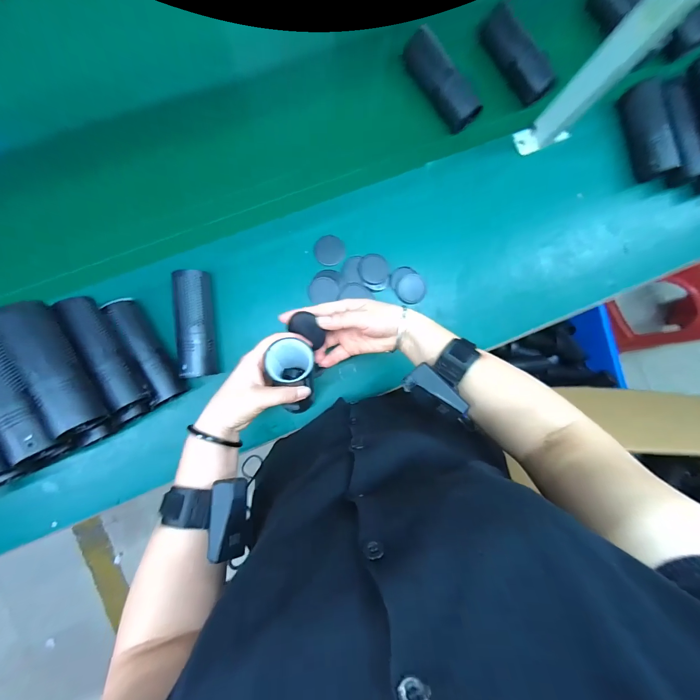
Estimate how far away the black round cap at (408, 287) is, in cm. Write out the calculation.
Endpoints: (410, 273), (410, 305)
Physical size ≈ 5.6 cm
Apparent size = 305 − 273 = 32 px
Focal length ≈ 320 px
Depth = focal length × physical size / apparent size = 320 × 5.6 / 32 = 56.0 cm
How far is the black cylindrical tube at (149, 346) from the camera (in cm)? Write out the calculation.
Endpoints: (118, 299), (171, 399)
Physical size ≈ 17.5 cm
Apparent size = √((171 − 118)² + (399 − 299)²) = 113 px
Depth = focal length × physical size / apparent size = 320 × 17.5 / 113 = 49.6 cm
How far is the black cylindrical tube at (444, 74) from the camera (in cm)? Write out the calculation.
Endpoints: (410, 37), (471, 122)
Physical size ≈ 18.2 cm
Apparent size = √((471 − 410)² + (122 − 37)²) = 105 px
Depth = focal length × physical size / apparent size = 320 × 18.2 / 105 = 55.5 cm
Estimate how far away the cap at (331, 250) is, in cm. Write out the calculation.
Endpoints: (313, 250), (345, 250)
Physical size ≈ 5.5 cm
Apparent size = 345 − 313 = 32 px
Depth = focal length × physical size / apparent size = 320 × 5.5 / 32 = 55.0 cm
